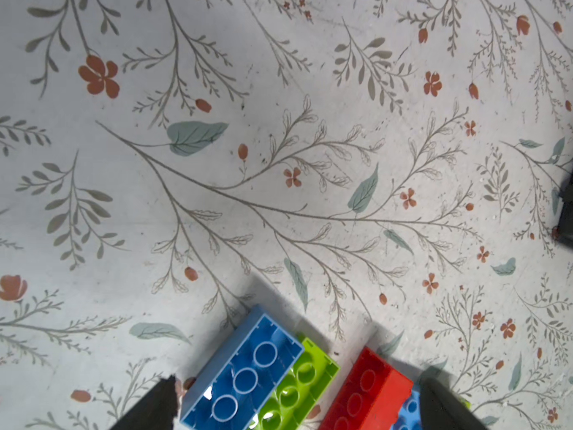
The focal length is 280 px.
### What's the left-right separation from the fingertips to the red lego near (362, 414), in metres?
0.039 m right

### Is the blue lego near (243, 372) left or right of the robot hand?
left

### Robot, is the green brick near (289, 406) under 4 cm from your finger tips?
no

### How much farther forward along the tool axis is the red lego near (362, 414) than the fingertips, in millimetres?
roughly 41 mm

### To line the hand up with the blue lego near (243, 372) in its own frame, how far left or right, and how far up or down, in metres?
0.028 m left, 0.045 m down

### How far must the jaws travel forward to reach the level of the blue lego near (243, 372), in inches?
roughly 1.7 in

